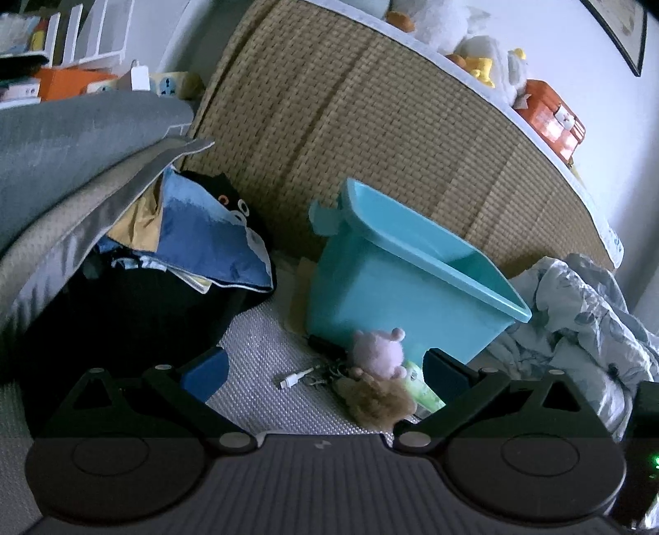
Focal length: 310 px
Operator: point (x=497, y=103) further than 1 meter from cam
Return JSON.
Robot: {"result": false}
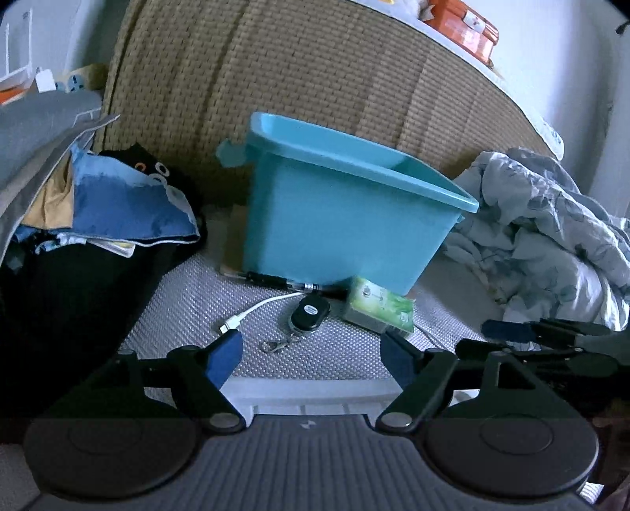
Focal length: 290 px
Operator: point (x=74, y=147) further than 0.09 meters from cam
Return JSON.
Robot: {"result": true}
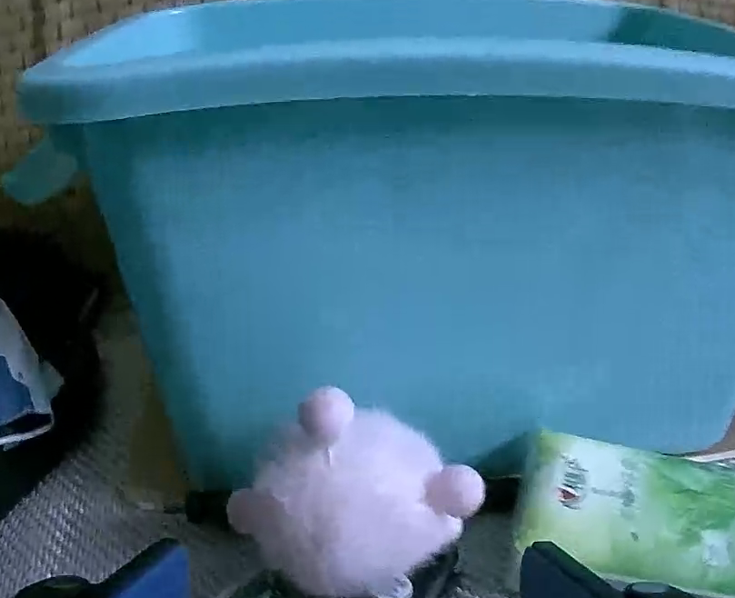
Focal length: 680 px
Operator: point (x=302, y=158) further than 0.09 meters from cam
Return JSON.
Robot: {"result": true}
